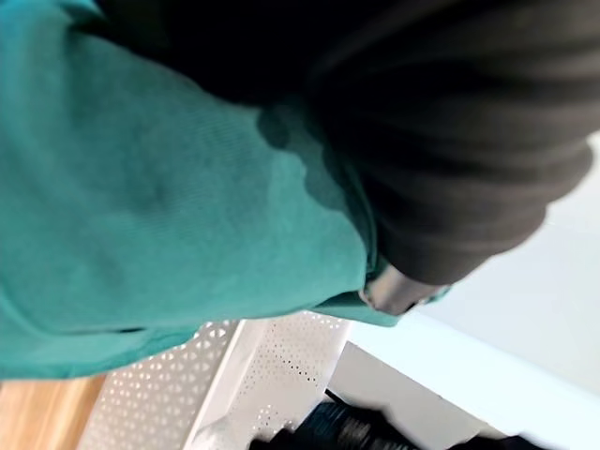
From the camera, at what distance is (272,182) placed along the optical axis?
66mm

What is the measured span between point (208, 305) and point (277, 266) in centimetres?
1.9

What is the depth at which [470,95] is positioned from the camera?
2.15 inches

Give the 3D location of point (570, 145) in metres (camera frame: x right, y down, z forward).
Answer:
(0.058, -0.019, 0.062)

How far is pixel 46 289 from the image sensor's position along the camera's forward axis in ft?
0.17

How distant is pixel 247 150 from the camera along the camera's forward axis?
62mm

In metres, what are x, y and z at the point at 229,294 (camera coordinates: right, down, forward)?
(-0.019, 0.015, 0.069)

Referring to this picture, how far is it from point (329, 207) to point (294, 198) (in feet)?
0.03

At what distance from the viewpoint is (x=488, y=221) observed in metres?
0.07

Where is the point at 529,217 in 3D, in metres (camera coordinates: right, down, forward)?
(0.059, -0.004, 0.075)

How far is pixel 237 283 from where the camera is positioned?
6.8cm

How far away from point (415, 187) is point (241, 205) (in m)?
0.04

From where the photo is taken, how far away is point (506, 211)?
0.235ft

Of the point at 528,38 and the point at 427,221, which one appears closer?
the point at 528,38

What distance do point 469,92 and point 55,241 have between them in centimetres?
8.1

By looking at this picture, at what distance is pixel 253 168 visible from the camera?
63mm

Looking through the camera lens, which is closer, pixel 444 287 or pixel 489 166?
pixel 489 166

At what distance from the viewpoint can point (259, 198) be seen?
2.55 inches

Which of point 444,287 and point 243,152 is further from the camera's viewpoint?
point 444,287

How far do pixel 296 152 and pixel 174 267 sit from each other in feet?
0.12
